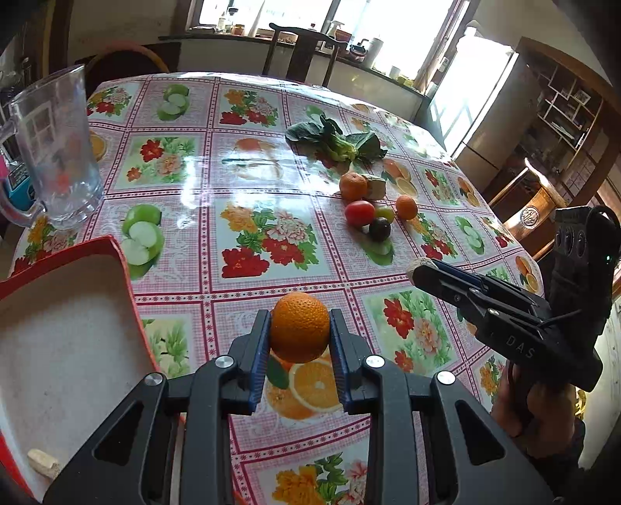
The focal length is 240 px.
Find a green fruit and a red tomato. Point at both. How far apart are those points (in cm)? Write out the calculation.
Green fruit: at (147, 213), depth ≈ 20.1 cm
Red tomato: at (359, 213), depth ≈ 25.6 cm
Difference in the image plane ≈ 21.7 cm
Depth difference = 25.6 − 20.1 = 5.5 cm
Total distance = √(difference in the image plane² + depth difference²) = √(21.7² + 5.5²) = 22.4 cm
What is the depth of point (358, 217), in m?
0.26
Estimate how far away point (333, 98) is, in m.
0.43
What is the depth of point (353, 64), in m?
1.17
